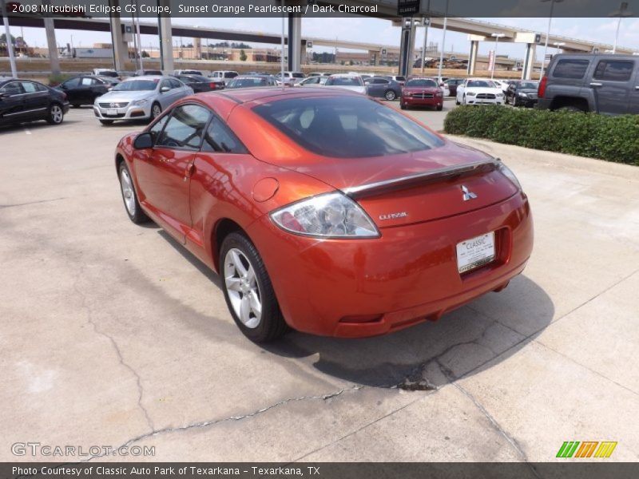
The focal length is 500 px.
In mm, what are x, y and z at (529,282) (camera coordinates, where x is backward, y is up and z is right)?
(-4113, -354, 1746)

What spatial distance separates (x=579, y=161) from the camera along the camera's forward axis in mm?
8258

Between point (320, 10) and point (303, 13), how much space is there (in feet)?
9.80

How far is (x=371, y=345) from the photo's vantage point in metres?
3.27

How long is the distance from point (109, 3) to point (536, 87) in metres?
46.2

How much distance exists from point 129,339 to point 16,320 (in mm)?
936

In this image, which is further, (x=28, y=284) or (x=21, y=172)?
(x=21, y=172)

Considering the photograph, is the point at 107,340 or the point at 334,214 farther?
the point at 107,340

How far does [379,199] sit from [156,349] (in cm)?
175

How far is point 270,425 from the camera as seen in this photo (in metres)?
2.53

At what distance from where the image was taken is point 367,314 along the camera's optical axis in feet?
8.32

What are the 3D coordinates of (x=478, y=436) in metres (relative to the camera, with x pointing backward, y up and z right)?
(-2.47, -0.98, 0.79)

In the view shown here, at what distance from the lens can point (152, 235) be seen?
5.27m

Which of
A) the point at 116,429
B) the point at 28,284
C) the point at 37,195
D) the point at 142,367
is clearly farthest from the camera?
the point at 37,195

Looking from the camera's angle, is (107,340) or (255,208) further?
(107,340)

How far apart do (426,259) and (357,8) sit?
2339 inches

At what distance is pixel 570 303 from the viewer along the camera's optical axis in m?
3.76

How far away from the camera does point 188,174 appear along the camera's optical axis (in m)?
3.67

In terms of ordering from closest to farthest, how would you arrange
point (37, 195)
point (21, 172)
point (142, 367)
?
point (142, 367) < point (37, 195) < point (21, 172)

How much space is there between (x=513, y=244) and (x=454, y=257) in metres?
0.57

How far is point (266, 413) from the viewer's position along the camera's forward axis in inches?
103

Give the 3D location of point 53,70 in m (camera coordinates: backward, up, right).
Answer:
(-52.81, 17.99, -28.29)

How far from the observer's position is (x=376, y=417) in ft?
8.50
